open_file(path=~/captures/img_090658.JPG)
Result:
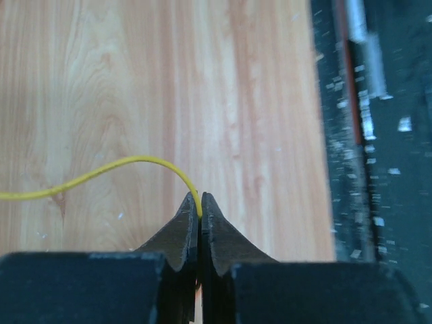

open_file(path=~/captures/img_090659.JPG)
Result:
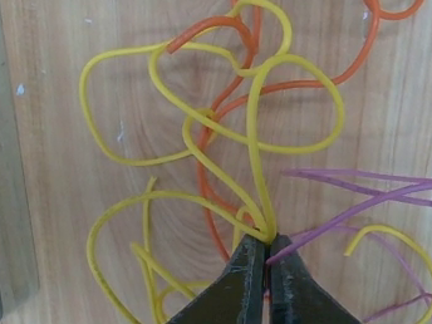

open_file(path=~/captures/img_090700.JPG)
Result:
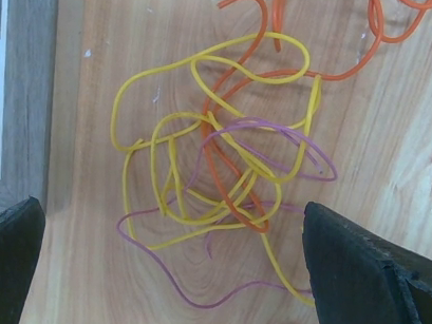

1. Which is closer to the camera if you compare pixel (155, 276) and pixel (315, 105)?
Pixel (315, 105).
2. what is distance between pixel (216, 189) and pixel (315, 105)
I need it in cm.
5.7 cm.
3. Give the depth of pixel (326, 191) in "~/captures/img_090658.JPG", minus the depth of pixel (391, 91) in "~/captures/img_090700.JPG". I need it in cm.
4.9 cm.
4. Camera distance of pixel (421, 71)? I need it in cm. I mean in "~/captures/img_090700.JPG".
18.1 cm.
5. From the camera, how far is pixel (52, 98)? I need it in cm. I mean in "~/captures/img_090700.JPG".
19.6 cm.
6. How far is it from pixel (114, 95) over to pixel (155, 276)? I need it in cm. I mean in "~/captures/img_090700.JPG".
9.1 cm.
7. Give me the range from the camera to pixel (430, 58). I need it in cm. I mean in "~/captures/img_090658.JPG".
26.6 cm.
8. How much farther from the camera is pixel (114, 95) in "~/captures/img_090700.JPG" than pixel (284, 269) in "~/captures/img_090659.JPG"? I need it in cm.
10.2 cm.
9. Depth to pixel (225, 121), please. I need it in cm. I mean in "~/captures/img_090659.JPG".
18.0 cm.
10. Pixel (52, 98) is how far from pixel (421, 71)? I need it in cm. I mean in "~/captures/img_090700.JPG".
15.2 cm.
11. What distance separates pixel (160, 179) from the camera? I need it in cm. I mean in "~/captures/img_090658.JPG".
21.3 cm.
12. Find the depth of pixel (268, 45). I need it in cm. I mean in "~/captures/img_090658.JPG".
24.6 cm.
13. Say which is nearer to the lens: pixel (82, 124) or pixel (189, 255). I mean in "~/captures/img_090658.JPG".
Pixel (189, 255).
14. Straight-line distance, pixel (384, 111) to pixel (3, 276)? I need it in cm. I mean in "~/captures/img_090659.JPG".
14.2 cm.
